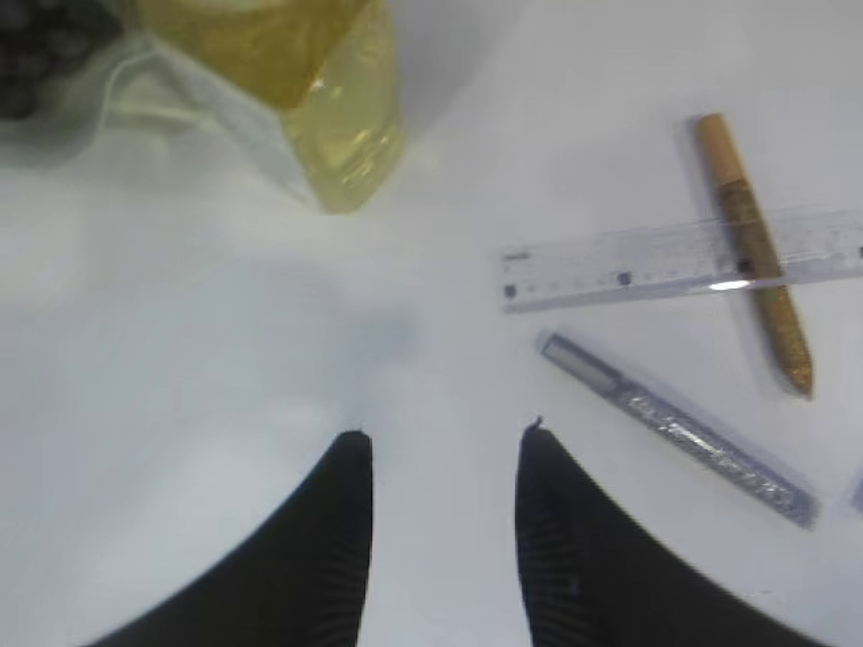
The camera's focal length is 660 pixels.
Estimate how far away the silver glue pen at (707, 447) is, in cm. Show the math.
Real size ≈ 13.3 cm
Edge pixels: (546, 341), (814, 517)
Apparent size = √((814 − 546)² + (517 − 341)²) = 321 px
Distance from the camera = focal length × real size ÷ apparent size = 660 × 13.3 ÷ 321 = 27.3 cm
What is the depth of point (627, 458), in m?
0.282
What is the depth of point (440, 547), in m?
0.276
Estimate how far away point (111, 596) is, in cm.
27.2
